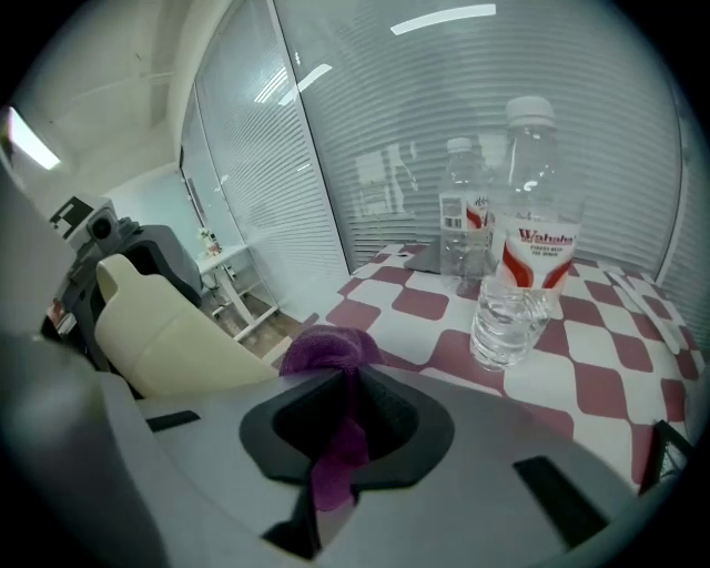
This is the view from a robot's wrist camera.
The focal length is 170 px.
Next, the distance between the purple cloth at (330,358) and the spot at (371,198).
Straight line: 50.7 cm.

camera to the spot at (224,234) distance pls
Depth: 145.7 cm.

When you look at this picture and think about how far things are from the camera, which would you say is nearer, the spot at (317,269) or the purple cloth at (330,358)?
Pretty sure it's the purple cloth at (330,358).

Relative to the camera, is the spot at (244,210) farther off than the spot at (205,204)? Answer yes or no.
no

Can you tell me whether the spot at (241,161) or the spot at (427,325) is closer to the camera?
The spot at (427,325) is nearer the lens.

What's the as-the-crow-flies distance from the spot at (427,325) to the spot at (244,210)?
Somewhere around 127.1 cm.

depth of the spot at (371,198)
It's roughly 49.7 cm from the lens.

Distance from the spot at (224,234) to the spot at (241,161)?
I'd say 103.0 cm.

